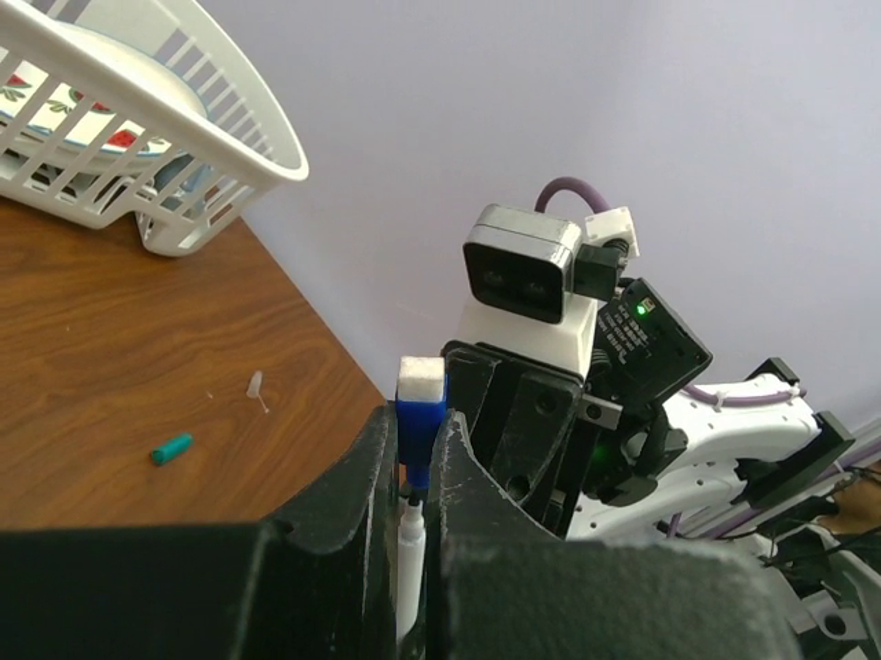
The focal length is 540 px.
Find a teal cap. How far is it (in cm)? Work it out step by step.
Location: (172, 448)
Edges: (152, 460), (191, 437)
Size in pixels = √((191 − 152)² + (460 − 437)²) = 45 px
Physical size ≈ 3.3 cm
Depth = focal length × physical size ÷ size in pixels = 540 × 3.3 ÷ 45 = 39.6 cm
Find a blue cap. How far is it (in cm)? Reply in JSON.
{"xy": [416, 425], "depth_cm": 13.0}
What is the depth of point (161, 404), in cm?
42.5
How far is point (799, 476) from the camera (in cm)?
46.7
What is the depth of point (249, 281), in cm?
64.4
